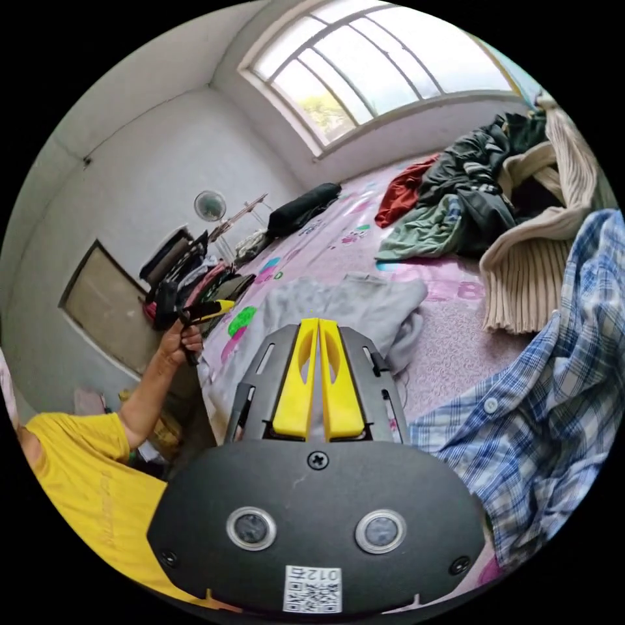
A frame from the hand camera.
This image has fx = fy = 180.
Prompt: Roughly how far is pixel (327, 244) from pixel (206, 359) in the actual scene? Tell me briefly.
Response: That's roughly 52.1 cm.

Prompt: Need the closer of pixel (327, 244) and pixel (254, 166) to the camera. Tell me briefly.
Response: It's pixel (327, 244).

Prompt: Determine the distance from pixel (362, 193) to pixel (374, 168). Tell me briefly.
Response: Straight line: 94.5 cm.

